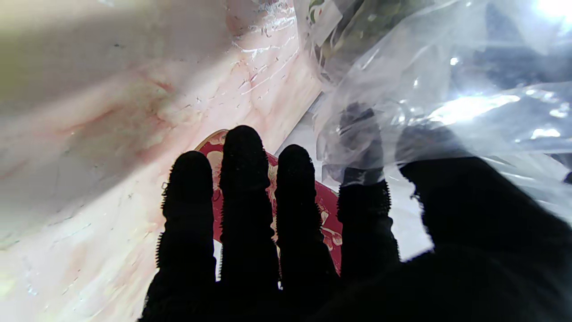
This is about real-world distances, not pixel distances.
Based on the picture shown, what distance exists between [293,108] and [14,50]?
0.53 meters

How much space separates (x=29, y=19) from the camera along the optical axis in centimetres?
7.4

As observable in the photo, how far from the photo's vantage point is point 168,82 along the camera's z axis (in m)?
0.15

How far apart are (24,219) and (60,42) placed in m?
0.08

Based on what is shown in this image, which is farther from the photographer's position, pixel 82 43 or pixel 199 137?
pixel 199 137

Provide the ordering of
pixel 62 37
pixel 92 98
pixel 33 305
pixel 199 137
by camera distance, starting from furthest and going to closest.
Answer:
1. pixel 199 137
2. pixel 33 305
3. pixel 92 98
4. pixel 62 37

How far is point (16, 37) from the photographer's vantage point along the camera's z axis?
0.07 meters

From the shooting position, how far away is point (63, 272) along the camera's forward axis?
141 millimetres

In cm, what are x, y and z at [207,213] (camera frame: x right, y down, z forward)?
(-3.5, 2.3, 10.3)

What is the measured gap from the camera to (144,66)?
12.4 cm

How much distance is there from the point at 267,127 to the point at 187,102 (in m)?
0.27

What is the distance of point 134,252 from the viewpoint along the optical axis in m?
0.21

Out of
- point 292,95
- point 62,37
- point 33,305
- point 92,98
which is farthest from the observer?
point 292,95

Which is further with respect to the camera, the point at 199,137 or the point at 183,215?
the point at 199,137

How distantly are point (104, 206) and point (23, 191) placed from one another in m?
0.05

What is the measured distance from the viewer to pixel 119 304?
23.4cm

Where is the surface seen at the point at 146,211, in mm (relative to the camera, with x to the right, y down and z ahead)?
(-115, 43, 194)

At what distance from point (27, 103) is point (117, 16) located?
0.05 m

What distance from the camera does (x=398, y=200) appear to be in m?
0.61

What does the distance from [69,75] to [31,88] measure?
0.01 metres

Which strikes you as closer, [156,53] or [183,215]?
[183,215]

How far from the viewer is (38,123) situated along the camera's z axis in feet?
0.30

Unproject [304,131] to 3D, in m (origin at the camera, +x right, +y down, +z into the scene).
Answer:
(0.042, -0.081, 0.742)
